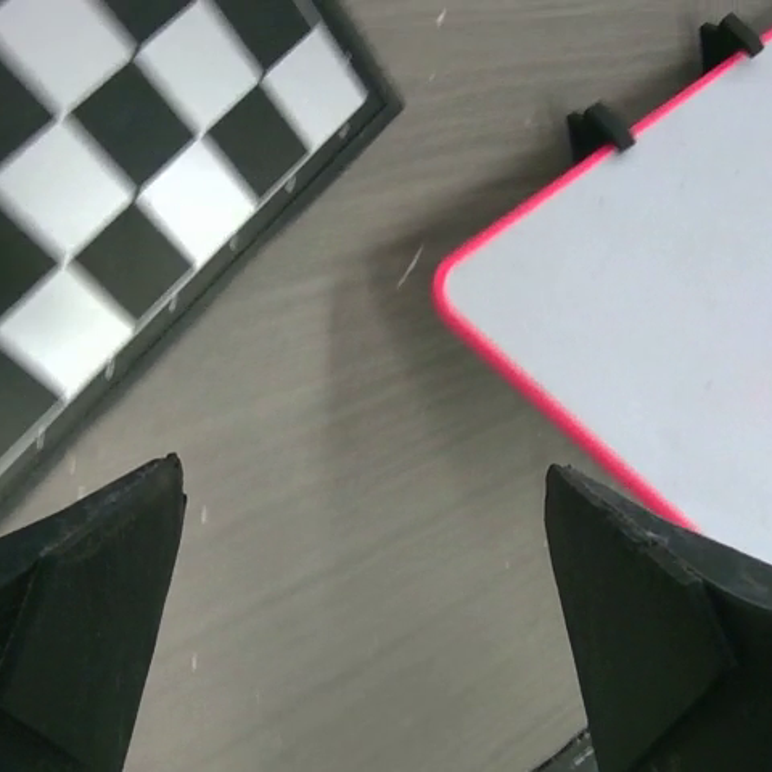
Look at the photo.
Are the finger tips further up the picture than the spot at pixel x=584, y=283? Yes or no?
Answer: No.
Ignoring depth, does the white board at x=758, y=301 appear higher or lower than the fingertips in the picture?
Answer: The white board at x=758, y=301 is higher in the picture.
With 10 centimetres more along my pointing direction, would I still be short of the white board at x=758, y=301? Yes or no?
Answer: yes
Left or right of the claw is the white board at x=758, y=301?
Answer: The white board at x=758, y=301? right.
